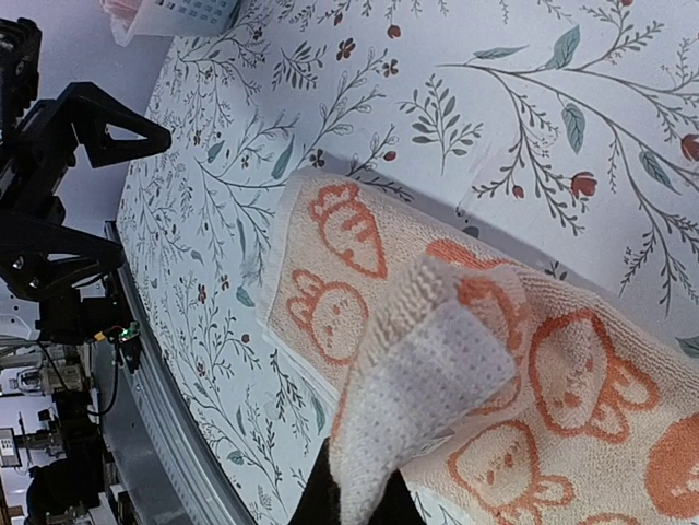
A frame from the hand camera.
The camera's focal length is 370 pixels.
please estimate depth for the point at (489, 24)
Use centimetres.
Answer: Estimated at 15.9 cm.
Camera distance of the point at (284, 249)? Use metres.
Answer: 0.230 m from the camera.
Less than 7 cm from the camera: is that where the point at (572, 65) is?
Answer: no
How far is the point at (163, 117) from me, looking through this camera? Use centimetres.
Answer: The camera is 43.7 cm from the point at (163, 117).
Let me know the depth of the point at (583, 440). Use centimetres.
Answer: That's 11.7 cm.
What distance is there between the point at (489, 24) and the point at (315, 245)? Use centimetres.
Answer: The distance is about 15.7 cm.
